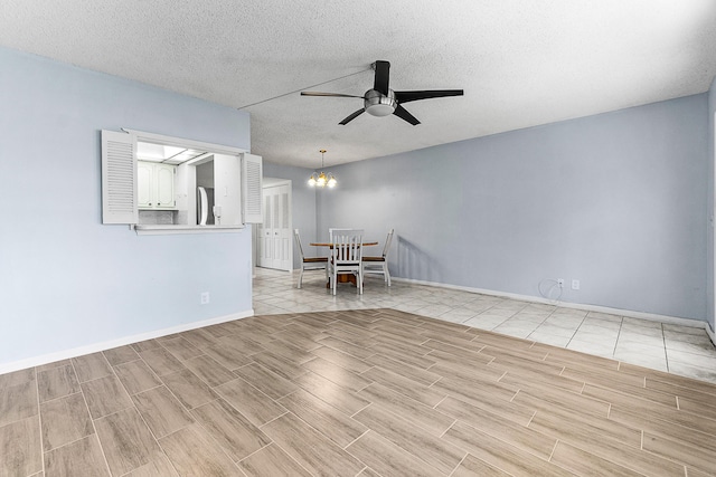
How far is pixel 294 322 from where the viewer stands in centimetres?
353

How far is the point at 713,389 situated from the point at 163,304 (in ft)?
14.6

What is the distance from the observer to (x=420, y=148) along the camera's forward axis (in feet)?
18.9

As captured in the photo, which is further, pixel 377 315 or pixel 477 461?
pixel 377 315

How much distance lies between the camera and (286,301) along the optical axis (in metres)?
4.50

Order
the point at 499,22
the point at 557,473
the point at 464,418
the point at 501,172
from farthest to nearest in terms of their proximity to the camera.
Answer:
the point at 501,172
the point at 499,22
the point at 464,418
the point at 557,473

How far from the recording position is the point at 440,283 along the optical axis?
220 inches

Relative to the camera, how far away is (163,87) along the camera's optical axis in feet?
10.1

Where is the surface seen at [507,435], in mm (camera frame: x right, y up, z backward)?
(770, -1015, -1609)

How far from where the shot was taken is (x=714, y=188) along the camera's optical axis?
297 centimetres

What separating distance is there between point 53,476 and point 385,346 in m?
2.14

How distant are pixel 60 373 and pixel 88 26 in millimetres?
2504

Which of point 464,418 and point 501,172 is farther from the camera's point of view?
point 501,172

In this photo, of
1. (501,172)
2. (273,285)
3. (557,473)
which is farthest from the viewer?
(273,285)

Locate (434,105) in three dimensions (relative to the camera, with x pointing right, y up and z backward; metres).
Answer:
(0.90, 1.56, -3.65)

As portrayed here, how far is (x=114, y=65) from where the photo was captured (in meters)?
2.66

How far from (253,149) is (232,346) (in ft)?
13.0

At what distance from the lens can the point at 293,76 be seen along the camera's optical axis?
289 cm

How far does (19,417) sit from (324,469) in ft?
6.02

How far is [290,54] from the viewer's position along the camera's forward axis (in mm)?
2508

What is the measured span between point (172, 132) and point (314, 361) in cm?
267

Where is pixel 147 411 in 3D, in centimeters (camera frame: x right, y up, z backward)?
(-123, -101, -182)

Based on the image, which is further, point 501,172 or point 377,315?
point 501,172
